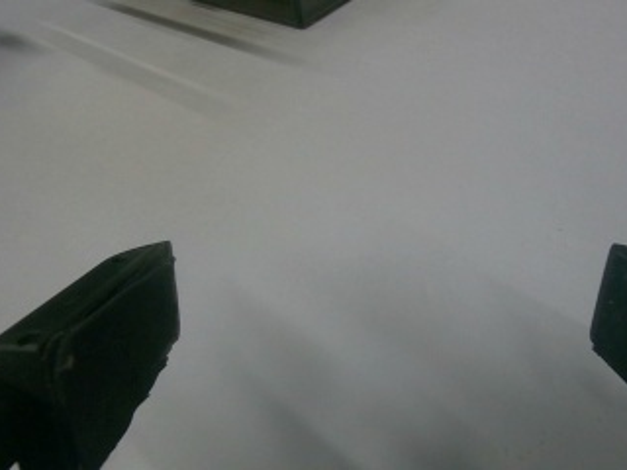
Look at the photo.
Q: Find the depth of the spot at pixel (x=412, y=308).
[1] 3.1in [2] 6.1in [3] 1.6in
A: [2]
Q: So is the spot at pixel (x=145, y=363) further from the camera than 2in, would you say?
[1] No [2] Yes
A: [2]
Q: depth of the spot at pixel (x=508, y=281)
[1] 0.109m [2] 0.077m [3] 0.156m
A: [3]
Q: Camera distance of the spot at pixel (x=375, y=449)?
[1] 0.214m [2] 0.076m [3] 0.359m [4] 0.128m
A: [4]
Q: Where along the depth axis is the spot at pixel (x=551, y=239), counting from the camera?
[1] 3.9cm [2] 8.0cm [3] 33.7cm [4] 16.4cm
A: [4]
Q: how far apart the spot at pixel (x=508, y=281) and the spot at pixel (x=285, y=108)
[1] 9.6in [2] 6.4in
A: [2]
